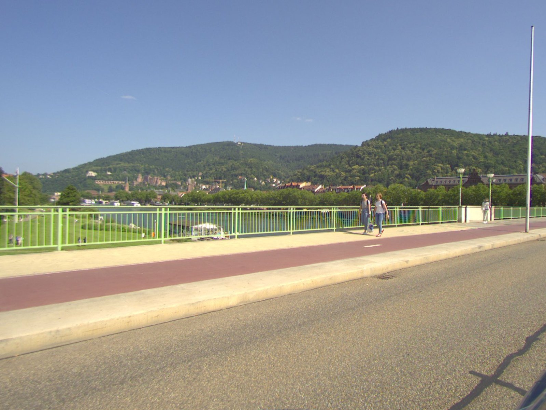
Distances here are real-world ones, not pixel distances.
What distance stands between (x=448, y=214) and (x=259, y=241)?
15.4 meters

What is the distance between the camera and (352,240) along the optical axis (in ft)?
36.8

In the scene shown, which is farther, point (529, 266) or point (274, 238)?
point (274, 238)

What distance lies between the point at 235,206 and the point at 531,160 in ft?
49.4

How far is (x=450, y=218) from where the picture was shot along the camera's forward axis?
21.1 meters

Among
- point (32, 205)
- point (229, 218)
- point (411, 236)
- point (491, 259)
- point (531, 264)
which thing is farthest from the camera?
point (411, 236)

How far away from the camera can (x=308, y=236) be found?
40.2ft

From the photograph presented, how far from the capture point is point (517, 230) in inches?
651

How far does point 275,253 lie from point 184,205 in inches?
131

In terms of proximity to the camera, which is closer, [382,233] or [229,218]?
[229,218]

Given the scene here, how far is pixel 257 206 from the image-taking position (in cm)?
1170

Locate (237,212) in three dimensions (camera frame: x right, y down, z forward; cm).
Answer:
(-117, 22, 1128)

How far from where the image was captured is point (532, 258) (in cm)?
920

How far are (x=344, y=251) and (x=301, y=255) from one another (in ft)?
4.59

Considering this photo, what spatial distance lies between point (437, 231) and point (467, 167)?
9684 mm

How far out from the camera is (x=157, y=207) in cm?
960

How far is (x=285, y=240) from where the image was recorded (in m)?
10.9

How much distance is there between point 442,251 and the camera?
9.26 m

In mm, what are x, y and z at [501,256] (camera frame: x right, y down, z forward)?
(6783, 1467, 9848)

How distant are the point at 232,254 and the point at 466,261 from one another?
240 inches

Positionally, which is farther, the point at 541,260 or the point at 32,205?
the point at 541,260

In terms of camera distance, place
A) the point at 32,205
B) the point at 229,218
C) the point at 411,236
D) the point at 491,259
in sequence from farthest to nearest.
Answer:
the point at 411,236, the point at 229,218, the point at 491,259, the point at 32,205

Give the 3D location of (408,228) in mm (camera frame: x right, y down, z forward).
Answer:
(6532, 1098, 16119)
